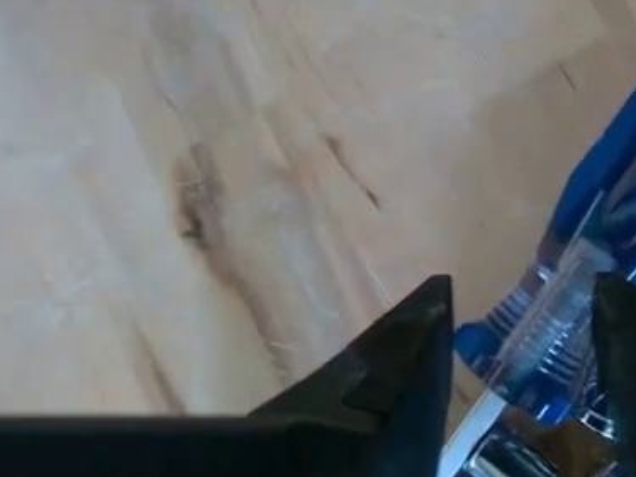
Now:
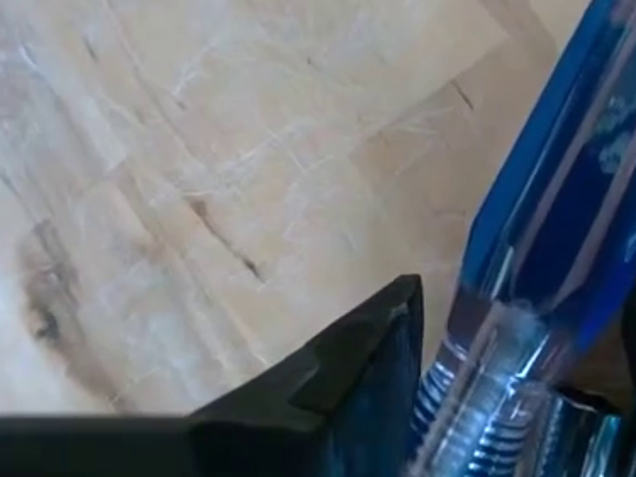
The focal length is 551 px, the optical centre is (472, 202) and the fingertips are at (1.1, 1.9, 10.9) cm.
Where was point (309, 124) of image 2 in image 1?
[434, 85]
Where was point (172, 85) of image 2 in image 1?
[322, 42]
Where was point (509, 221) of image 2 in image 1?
[599, 182]
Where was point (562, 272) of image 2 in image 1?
out of view
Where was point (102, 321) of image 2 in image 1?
[240, 229]
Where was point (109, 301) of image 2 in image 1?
[247, 212]
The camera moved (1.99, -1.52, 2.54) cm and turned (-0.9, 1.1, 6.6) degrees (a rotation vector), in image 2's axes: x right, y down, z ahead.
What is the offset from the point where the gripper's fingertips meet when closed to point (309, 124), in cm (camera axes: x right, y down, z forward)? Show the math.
Match in image 1: (434, 85)
Lens distortion: small
Without the rotation = (434, 85) rotated by (0.9, -1.1, -6.6) degrees = (409, 82)
Parallax in x = 409 − 309 = 100 px
Pixels from centre = 409 − 472 = -63 px
Depth = (focal length × move right − pixels from centre × move ahead) / parallax = (551 × 1.99 − (-63) × 2.54) / 100 = (1096.49 − (-160.02)) / 100 = 1256.51 / 100 = 12.6 cm
Right of the camera = (x − centre x) × depth / focal length = (309 − 472) × 12.6 / 551 = -3.7 cm
Down from the camera = (y − centre y) × depth / focal length = (124 − 202) × 12.6 / 551 = -1.8 cm
Offset = (right, down, depth) − fingertips = (-3.7, -1.8, 12.6) − (1.1, 1.9, 10.9) = (-4.8, -3.7, 1.7) cm
Between the fingers? no
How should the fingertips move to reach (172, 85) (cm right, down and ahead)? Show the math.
Match in image 1: (322, 42)
Lens distortion: small
Without the rotation = (322, 42) rotated by (0.9, -1.1, -6.6) degrees = (292, 51)
Parallax in x = 292 − 172 = 120 px
Pixels from centre = 292 − 472 = -180 px
Depth = (focal length × move right − pixels from centre × move ahead) / parallax = (551 × 1.99 − (-180) × 2.54) / 120 = (1096.49 − (-457.2)) / 120 = 1553.69 / 120 = 12.9 cm
Right of the camera = (x − centre x) × depth / focal length = (172 − 472) × 12.9 / 551 = -7.0 cm
Down from the camera = (y − centre y) × depth / focal length = (85 − 202) × 12.9 / 551 = -2.7 cm
Offset = (right, down, depth) − fingertips = (-7.0, -2.7, 12.9) − (1.1, 1.9, 10.9) = (-8.1, -4.6, 2.0) cm
Between the fingers? no
